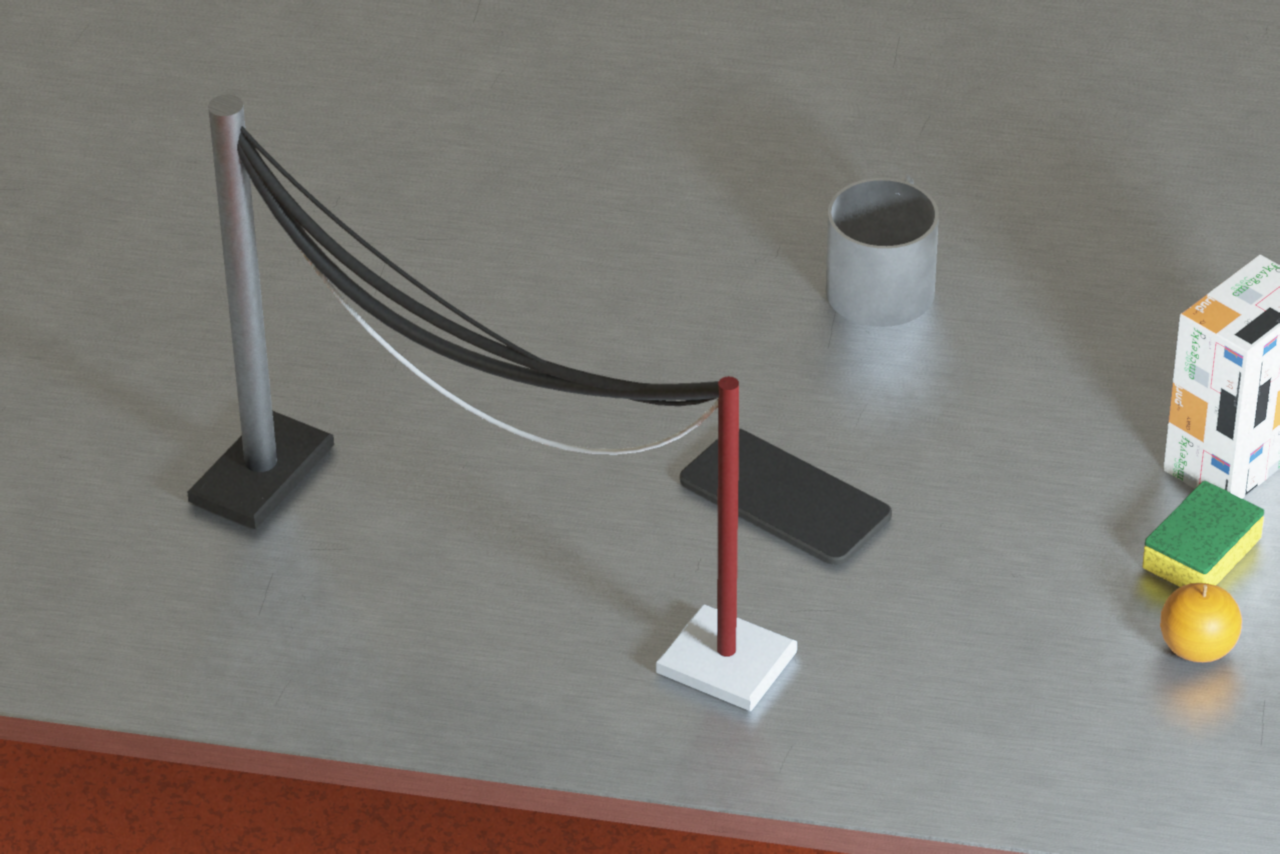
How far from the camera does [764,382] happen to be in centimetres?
330.5

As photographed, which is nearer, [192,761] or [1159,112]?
[192,761]

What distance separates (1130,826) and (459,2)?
113.1 cm

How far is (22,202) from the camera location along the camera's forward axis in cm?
348.4

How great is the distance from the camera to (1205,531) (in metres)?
3.128

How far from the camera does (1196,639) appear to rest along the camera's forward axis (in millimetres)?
3032

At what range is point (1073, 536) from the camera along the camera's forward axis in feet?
10.398

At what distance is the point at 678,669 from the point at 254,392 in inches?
15.86

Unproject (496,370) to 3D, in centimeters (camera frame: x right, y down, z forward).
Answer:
(-10.6, -4.2, 299.3)

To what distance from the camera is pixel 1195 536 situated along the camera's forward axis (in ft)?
10.249

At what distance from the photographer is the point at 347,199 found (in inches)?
137.13

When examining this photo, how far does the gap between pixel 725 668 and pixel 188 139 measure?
804 millimetres

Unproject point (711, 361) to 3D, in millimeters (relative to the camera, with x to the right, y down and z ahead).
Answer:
(59, -54, 3325)

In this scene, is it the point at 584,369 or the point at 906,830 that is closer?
the point at 906,830

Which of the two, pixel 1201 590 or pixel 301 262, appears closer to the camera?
pixel 1201 590

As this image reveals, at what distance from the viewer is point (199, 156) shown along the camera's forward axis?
3.528 m

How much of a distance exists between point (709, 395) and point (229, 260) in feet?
1.358
